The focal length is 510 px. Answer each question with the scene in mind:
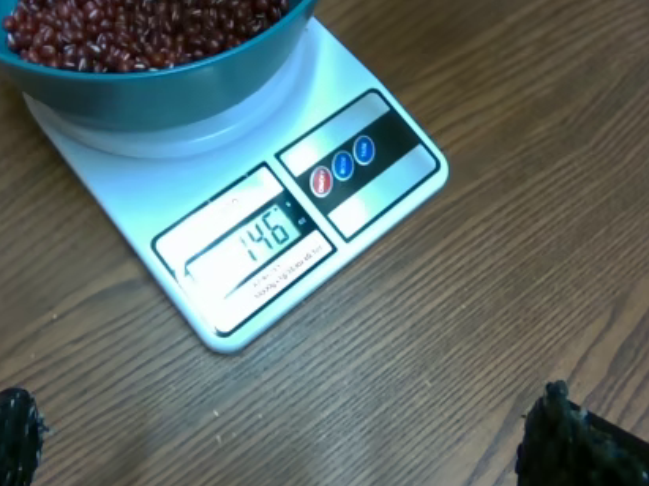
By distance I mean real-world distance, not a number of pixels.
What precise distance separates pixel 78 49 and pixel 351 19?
0.543ft

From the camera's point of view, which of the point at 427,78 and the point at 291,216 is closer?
the point at 291,216

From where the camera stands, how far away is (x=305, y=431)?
0.227 meters

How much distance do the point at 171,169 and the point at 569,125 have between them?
8.90 inches

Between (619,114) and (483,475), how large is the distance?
22.2 cm

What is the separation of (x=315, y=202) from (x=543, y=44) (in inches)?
7.49

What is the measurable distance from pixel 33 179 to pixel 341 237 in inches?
6.25

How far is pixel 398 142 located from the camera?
0.867ft

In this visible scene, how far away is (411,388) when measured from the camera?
240mm

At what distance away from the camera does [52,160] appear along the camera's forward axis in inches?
10.06

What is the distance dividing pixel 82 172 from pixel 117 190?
0.064 ft

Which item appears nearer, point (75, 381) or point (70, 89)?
point (70, 89)

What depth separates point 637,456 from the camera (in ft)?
0.236

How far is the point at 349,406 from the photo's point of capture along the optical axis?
0.233 m

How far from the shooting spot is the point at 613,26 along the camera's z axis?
336mm

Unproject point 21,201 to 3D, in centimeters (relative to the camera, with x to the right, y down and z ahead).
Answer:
(-15.2, -2.1, 24.6)

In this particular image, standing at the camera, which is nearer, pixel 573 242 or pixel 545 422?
pixel 545 422

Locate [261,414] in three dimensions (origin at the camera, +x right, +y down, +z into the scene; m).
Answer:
(-0.028, 0.076, 0.227)

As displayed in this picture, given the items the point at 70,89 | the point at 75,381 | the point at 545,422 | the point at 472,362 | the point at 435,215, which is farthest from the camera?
the point at 435,215

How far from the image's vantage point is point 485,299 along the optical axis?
0.260 meters

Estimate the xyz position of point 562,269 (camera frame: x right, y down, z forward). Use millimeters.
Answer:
(122, 13, 271)

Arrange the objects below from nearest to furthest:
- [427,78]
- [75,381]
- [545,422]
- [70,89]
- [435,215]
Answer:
1. [545,422]
2. [70,89]
3. [75,381]
4. [435,215]
5. [427,78]

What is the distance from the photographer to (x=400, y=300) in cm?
25.4
